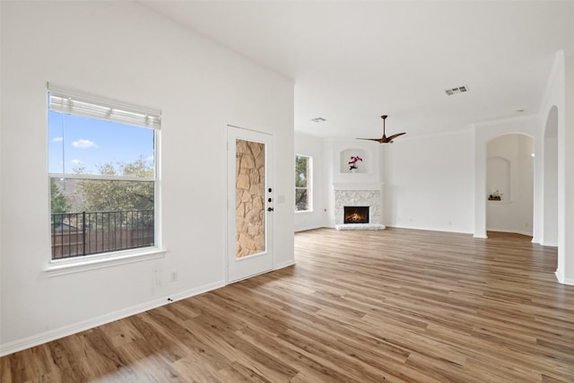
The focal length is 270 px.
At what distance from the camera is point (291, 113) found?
4.66 m

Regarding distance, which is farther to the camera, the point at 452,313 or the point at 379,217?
the point at 379,217

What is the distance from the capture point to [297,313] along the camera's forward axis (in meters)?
2.80

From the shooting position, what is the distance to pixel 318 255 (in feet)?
17.8

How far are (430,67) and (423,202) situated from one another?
576cm

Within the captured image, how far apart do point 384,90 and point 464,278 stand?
11.2 ft

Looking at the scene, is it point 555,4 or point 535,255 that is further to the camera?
point 535,255

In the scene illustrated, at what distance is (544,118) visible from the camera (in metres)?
5.47

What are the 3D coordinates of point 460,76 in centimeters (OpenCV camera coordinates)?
(283, -187, 446)

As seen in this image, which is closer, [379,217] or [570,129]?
[570,129]

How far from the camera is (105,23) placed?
2574mm

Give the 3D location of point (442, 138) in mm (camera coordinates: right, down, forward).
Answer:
(4864, -1654, 8555)

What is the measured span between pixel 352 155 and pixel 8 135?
9.13 m

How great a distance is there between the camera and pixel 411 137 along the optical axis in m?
9.16

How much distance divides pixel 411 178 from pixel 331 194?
272 cm

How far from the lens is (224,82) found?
3.62 meters

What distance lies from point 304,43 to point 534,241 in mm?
7090

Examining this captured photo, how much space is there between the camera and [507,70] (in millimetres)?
4230

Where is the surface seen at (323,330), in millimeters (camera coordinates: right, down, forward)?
(326, 1249, 2459)

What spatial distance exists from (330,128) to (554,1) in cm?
562

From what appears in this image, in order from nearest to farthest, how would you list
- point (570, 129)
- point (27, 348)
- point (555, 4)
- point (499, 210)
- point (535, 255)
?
point (27, 348), point (555, 4), point (570, 129), point (535, 255), point (499, 210)

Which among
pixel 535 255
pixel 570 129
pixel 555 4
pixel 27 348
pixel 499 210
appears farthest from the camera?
pixel 499 210

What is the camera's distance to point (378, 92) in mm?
5203
